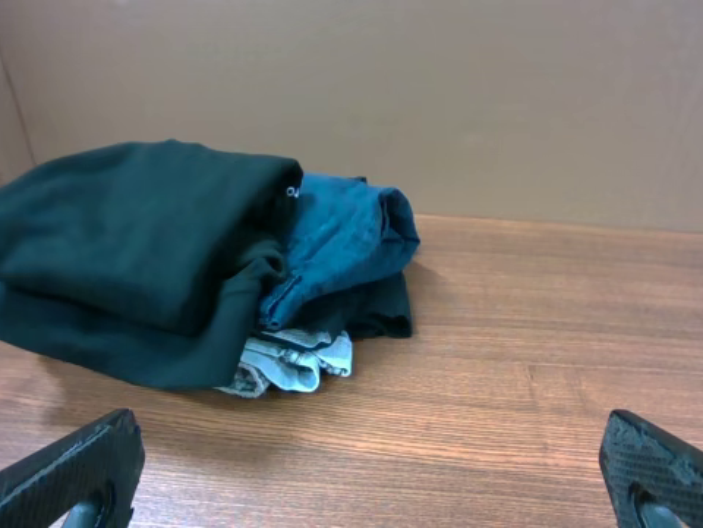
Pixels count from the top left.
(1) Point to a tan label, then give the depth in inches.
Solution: I don't see the tan label anywhere in the frame.
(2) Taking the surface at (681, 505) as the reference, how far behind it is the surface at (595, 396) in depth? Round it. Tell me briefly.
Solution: Looks like 10 inches.
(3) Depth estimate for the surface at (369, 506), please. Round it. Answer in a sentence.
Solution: Its depth is about 10 inches.
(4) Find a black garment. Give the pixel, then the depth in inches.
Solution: (126, 220), 13 inches
